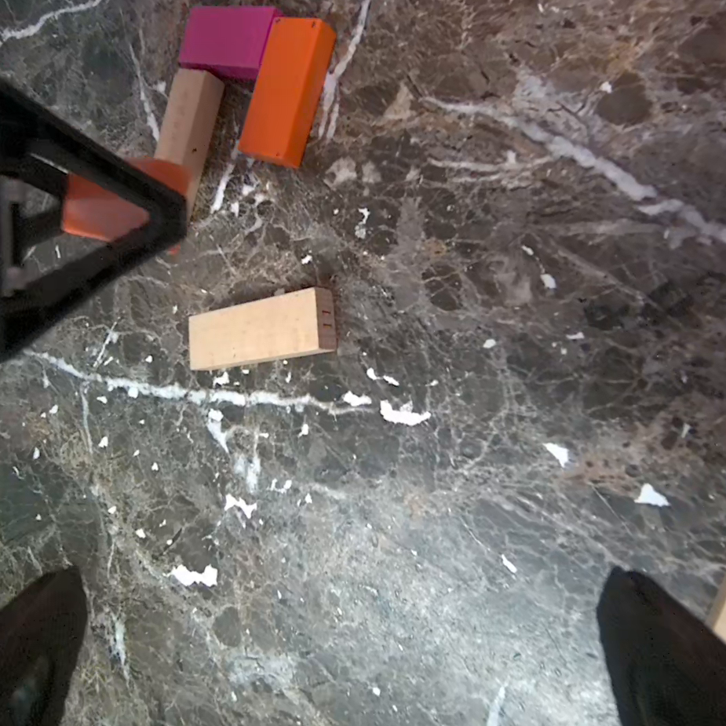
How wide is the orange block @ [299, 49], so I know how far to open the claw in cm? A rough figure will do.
3 cm.
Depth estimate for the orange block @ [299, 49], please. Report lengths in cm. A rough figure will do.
24 cm.
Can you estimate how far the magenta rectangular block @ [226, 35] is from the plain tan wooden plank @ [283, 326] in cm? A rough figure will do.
14 cm.
